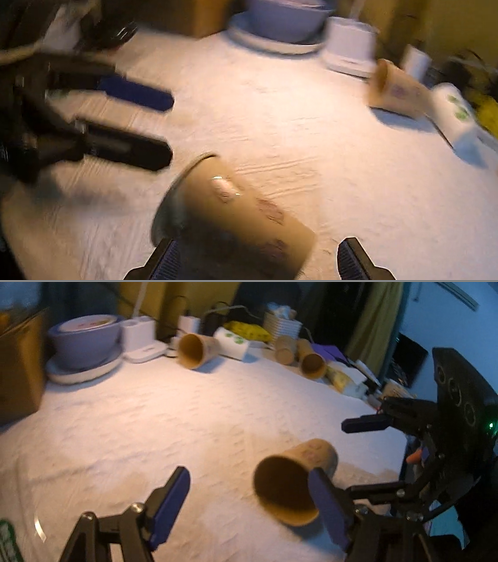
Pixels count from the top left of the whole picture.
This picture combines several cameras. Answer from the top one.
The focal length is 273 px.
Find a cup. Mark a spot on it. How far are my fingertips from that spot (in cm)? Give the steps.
Where the fingertips would meet: at (261, 244), depth ≈ 12.9 cm
Cup: at (237, 229), depth ≈ 13.7 cm
Forward = object depth − fingertip depth = 13.7 − 12.9 = 0.8 cm
Right of the fingertips ≈ -1.3 cm
Down from the fingertips ≈ -0.6 cm
Distance = √(forward² + right² + down²) = √(0.8² + (-1.3)² + (-0.6)²) = 1.6 cm
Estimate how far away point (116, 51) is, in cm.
36.9
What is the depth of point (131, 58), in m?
0.358
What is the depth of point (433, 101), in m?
0.340
